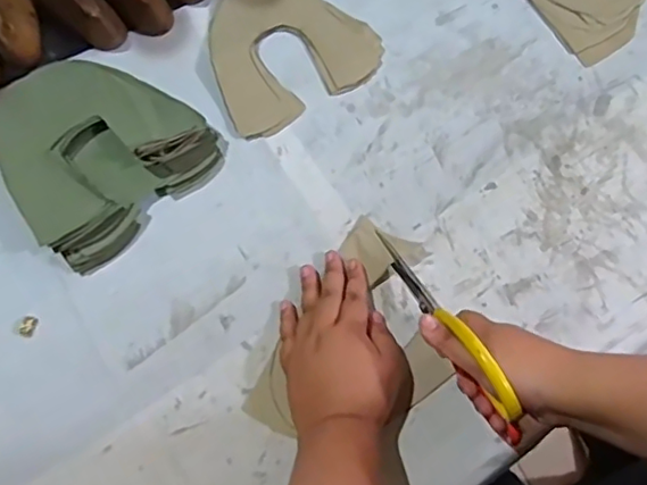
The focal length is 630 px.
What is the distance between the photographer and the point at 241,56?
67.0cm

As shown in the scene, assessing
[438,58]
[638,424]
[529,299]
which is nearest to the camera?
[638,424]

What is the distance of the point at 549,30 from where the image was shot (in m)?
0.652

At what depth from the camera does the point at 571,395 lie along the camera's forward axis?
1.413ft

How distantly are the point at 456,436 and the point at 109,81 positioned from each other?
461 millimetres

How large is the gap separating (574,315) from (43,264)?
489mm

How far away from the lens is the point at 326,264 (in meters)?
0.599

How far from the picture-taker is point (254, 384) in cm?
58.3

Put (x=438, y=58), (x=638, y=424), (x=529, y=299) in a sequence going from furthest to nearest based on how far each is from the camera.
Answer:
(x=438, y=58) > (x=529, y=299) > (x=638, y=424)

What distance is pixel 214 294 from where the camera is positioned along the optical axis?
611 millimetres

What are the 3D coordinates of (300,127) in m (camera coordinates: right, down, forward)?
(-0.020, -0.119, 0.653)

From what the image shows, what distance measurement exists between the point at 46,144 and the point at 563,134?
19.73 inches

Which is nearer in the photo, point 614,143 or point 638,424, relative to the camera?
point 638,424

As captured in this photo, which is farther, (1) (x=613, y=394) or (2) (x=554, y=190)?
(2) (x=554, y=190)

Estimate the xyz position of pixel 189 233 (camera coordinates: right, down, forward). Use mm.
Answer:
(-121, -12, 628)

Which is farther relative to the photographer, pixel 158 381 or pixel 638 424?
pixel 158 381

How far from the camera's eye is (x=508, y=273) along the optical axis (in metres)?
0.586

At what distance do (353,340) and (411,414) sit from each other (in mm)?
91

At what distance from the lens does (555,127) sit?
0.620 meters

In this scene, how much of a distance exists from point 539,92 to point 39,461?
1.868 ft

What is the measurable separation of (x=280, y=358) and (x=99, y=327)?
165mm

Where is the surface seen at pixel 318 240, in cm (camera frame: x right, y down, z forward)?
(0.0, -0.4, 61.6)

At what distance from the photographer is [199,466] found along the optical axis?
571 mm
